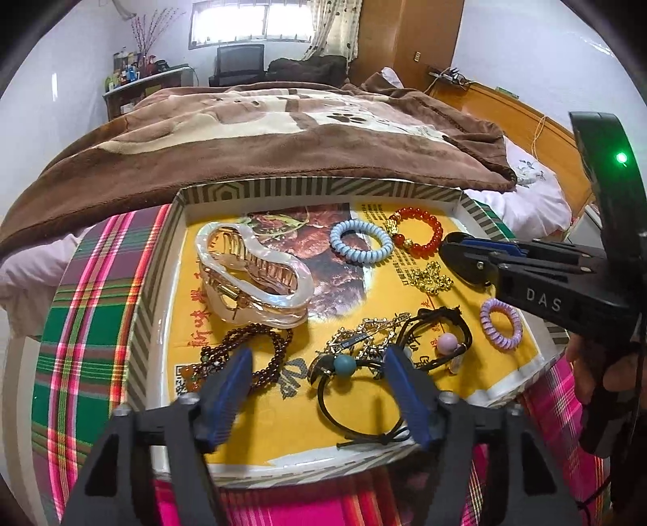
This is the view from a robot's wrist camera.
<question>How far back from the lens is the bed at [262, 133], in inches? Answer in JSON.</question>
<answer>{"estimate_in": 19.7}</answer>
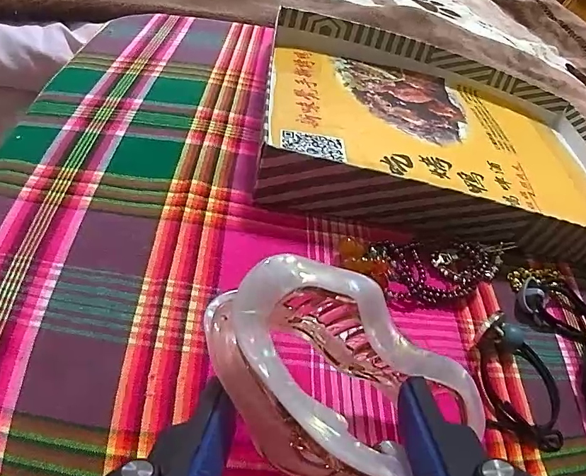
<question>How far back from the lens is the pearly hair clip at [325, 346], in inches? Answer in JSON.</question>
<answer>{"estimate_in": 4.8}</answer>
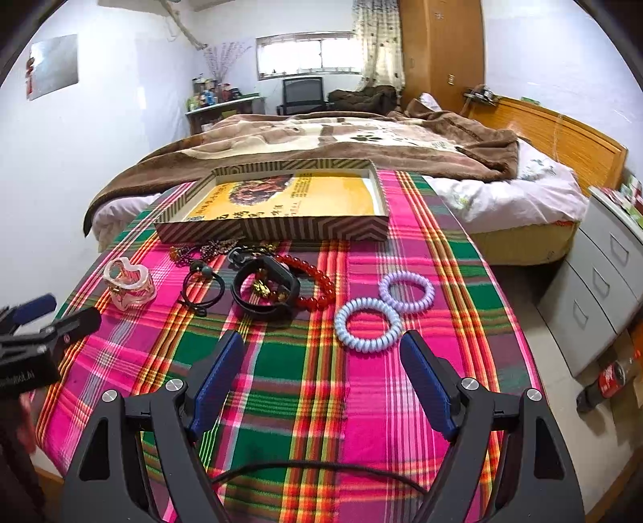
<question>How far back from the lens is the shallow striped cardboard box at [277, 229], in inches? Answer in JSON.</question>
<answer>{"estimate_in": 11.3}</answer>
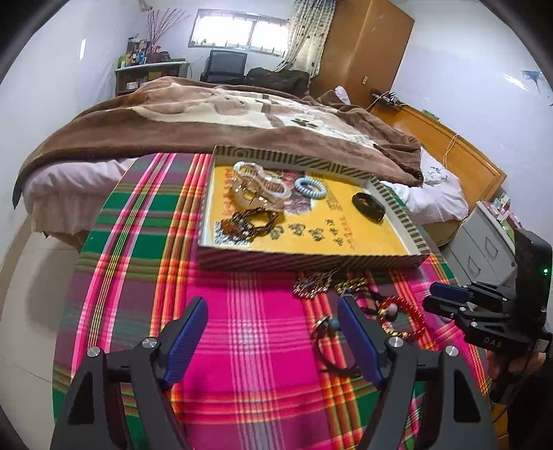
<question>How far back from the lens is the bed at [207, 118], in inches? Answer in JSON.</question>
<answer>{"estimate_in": 24.5}</answer>
